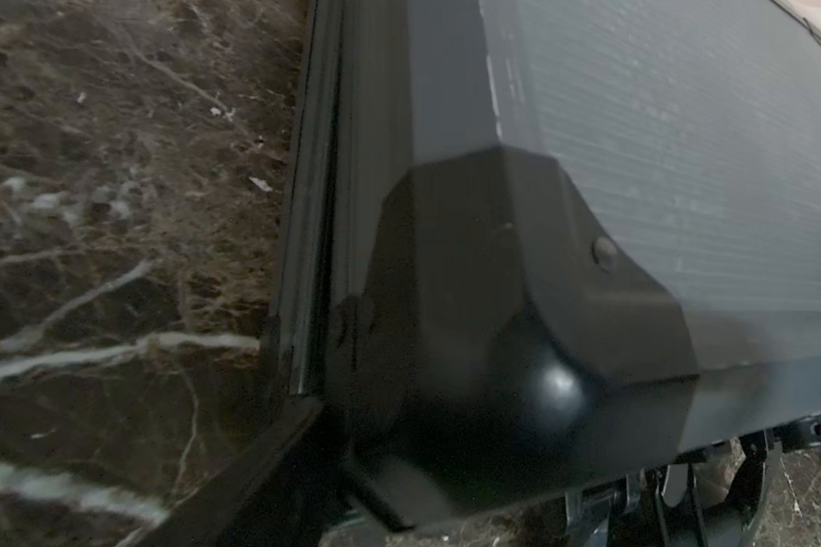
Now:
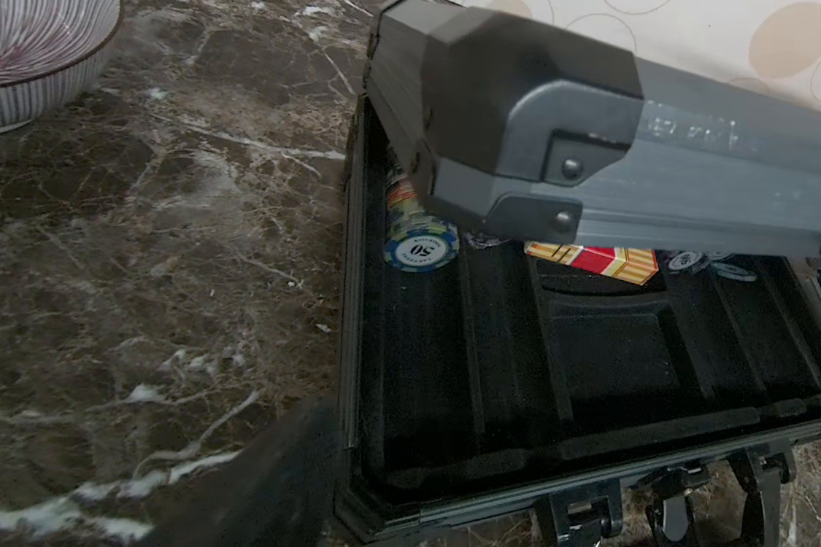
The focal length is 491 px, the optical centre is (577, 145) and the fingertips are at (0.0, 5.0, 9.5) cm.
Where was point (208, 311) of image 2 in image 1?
[72, 124]
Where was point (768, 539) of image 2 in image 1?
[759, 506]
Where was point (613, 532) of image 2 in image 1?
[625, 508]
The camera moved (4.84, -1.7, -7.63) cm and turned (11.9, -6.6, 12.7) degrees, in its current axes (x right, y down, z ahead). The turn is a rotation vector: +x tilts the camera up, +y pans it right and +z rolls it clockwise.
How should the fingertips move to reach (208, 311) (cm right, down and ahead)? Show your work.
In image 1: (72, 124)
Lens distortion: small
Without the rotation = (72, 124) rotated by (-11.9, 6.6, -12.7) degrees = (180, 322)
Parallax in x = 180 - 208 = -28 px
Pixels from centre = 180 - 577 = -397 px
Depth = (focal length · move right - pixels from centre · move ahead) / parallax = (491 · 4.84 - (-397) · (-7.63)) / (-28) = (2376.44 - 3029.11) / (-28) = -652.67 / (-28) = 23.3 cm
Right of the camera ≈ -17.6 cm
Down from the camera ≈ 7.4 cm
Offset = (right, down, depth) - fingertips = (-17.6, 7.4, 23.3) - (0.0, 5.0, 9.5) = (-17.6, 2.4, 13.8) cm
Is that point where the fingertips would close? no
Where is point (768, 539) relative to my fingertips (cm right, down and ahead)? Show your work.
In image 1: (759, 506)
Lens distortion: small
Without the rotation = (759, 506) rotated by (-11.9, 6.6, -12.7) degrees = (984, 654)
Parallax in x = 984 - 768 = 216 px
Pixels from centre = 984 - 577 = 407 px
Depth = (focal length · move right - pixels from centre · move ahead) / parallax = (491 · 4.84 - 407 · (-7.63)) / 216 = (2376.44 - (-3105.41)) / 216 = 5481.85 / 216 = 25.4 cm
Right of the camera ≈ 9.9 cm
Down from the camera ≈ 19.2 cm
Offset = (right, down, depth) - fingertips = (9.9, 19.2, 25.4) - (0.0, 5.0, 9.5) = (9.9, 14.2, 15.9) cm
Is that point where the fingertips would close? no
